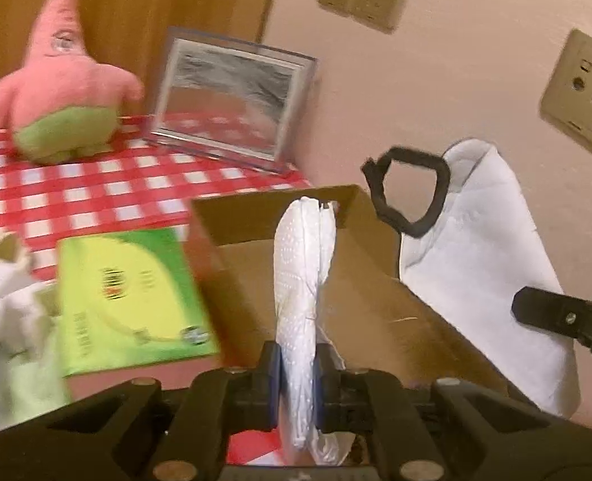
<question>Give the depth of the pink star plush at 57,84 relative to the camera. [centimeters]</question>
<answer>It's roughly 44.2 cm from the lens.</answer>
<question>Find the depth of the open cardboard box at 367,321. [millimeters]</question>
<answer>Estimated at 417 mm.</answer>
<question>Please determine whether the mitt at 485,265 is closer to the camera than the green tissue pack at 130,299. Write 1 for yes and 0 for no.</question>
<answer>1</answer>
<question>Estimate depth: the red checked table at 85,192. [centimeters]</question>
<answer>Maybe 47.6 cm.</answer>
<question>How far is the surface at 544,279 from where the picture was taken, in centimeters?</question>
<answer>I'd say 18.9 cm.</answer>
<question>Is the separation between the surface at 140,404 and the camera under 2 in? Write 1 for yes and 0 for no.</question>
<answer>0</answer>
